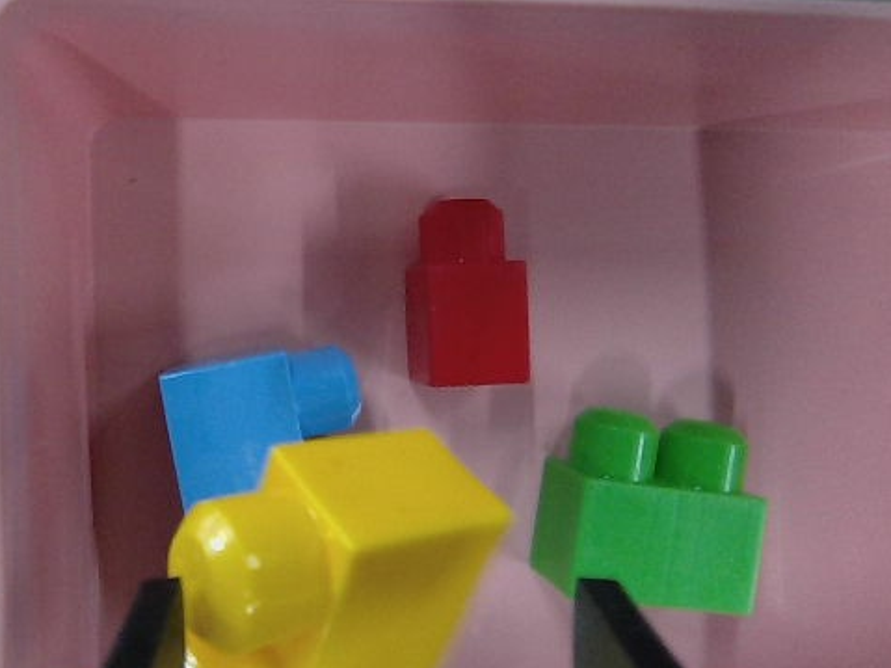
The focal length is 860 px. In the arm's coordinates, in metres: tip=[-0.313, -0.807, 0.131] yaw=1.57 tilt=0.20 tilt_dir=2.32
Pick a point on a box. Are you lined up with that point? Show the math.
Box: pixel (214, 155)
Spot straight below the gripper: (369, 579)
Error right in the image ~ -0.029 m
Error up in the image ~ 0.108 m
Image right, in the arm's axes = (cos(yaw), sin(yaw)) = (cos(1.57), sin(1.57)) = (0.001, 1.000)
Image up, in the arm's axes = (-sin(yaw), cos(yaw)) = (-1.000, 0.001)
Move = error right * image right + error up * image up = -0.029 * (0.001, 1.000) + 0.108 * (-1.000, 0.001) = (-0.108, -0.029) m
New position = tip + move = (-0.313, -0.807) + (-0.108, -0.029) = (-0.421, -0.836) m
Distance to move = sqrt((-0.108)**2 + (-0.029)**2) = 0.112 m
Lined up (within 0.02 m)? 0.112 >= 0.02, so no
